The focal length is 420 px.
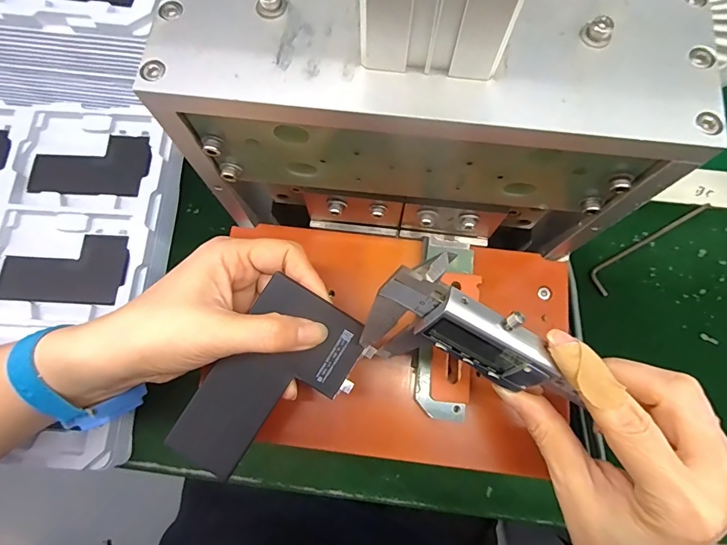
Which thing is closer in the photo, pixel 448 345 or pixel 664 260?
pixel 448 345

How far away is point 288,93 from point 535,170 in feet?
0.38

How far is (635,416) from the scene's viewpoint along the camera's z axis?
0.17 metres

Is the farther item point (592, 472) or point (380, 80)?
point (592, 472)

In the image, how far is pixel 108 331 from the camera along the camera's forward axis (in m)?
0.21

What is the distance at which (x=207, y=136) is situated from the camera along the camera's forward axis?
19.5 centimetres

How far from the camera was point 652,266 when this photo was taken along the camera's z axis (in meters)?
0.40

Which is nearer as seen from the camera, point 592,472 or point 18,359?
point 592,472

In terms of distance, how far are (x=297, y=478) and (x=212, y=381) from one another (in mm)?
174

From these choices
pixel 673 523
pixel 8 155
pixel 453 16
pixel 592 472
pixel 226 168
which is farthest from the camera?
pixel 8 155

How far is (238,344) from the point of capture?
204mm

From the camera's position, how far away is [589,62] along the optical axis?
0.545 feet

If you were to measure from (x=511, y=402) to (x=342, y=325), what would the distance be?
9.2 centimetres

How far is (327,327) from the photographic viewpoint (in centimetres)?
22.5

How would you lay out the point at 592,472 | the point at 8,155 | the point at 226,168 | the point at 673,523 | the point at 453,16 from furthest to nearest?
1. the point at 8,155
2. the point at 226,168
3. the point at 592,472
4. the point at 673,523
5. the point at 453,16

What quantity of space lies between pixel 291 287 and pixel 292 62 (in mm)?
111

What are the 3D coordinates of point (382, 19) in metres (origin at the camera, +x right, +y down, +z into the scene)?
(0.007, -0.087, 0.145)

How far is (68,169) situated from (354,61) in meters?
0.35

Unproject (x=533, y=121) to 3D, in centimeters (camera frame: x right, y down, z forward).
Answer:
(6.5, -5.8, 16.1)

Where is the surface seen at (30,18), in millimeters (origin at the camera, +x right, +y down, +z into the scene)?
(-256, -196, 324)

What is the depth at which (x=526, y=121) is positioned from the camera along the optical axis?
0.529 feet

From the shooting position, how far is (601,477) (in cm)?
18.9

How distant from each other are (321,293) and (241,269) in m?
0.04
